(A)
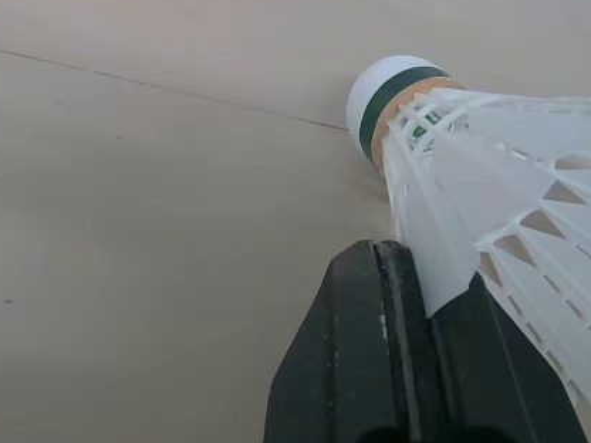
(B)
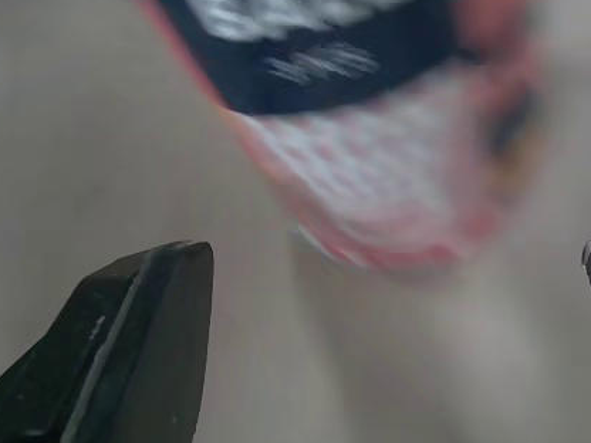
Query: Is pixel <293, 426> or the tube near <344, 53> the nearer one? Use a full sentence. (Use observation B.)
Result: In the comparison between pixel <293, 426> and the tube near <344, 53>, the closer to the camera is the tube near <344, 53>.
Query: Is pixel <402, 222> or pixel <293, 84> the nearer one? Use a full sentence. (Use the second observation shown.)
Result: Of pixel <293, 84> and pixel <402, 222>, the one nearer the lens is pixel <293, 84>.
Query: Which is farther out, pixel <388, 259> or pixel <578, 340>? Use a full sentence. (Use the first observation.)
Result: Checking pixel <388, 259> against pixel <578, 340>, the farther from the camera turns out to be pixel <578, 340>.
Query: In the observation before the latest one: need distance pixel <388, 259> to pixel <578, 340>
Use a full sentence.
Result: Going straight from pixel <388, 259> to pixel <578, 340> covers 5 cm.
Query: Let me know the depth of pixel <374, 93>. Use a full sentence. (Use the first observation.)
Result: The range from the camera to pixel <374, 93> is 12 cm.
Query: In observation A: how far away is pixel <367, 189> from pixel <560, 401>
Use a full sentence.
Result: A straight line from pixel <560, 401> to pixel <367, 189> would be 7 cm long.
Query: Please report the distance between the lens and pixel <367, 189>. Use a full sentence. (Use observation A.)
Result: The distance between the lens and pixel <367, 189> is 12 cm.
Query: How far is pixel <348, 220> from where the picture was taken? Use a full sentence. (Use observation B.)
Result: Measured from the camera, pixel <348, 220> is 10 cm away.
